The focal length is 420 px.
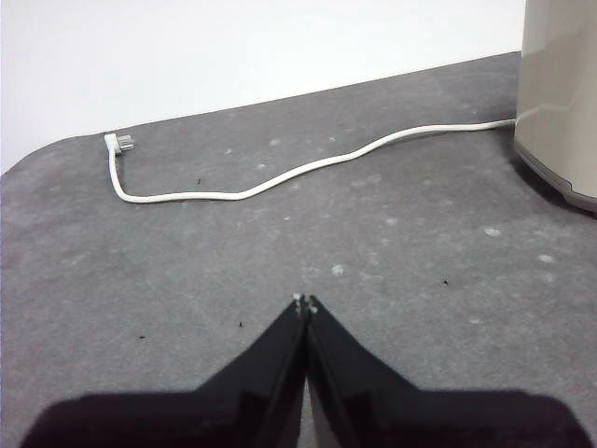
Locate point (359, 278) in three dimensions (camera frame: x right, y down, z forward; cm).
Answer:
(4.0, 4.0, 31.6)

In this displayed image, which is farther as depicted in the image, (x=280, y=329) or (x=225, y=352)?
(x=225, y=352)

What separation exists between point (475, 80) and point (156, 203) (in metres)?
0.490

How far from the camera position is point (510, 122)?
1.592 feet

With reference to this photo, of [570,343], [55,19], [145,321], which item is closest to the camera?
[570,343]

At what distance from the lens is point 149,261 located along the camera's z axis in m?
0.383

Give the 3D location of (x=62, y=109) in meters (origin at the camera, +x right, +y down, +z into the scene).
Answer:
(-0.405, -0.191, 0.708)

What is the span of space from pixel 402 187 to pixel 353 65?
0.394m

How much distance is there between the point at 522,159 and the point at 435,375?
0.273 metres

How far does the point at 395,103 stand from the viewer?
61.8cm

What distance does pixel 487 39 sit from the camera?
0.733 m

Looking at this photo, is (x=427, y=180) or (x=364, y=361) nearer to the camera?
(x=364, y=361)

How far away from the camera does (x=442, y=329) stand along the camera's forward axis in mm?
263

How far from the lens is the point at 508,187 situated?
0.382m

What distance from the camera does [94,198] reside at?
1.704 ft

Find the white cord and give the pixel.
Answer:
(282,177)

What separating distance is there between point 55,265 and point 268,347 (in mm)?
386

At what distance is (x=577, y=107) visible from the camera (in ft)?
0.960
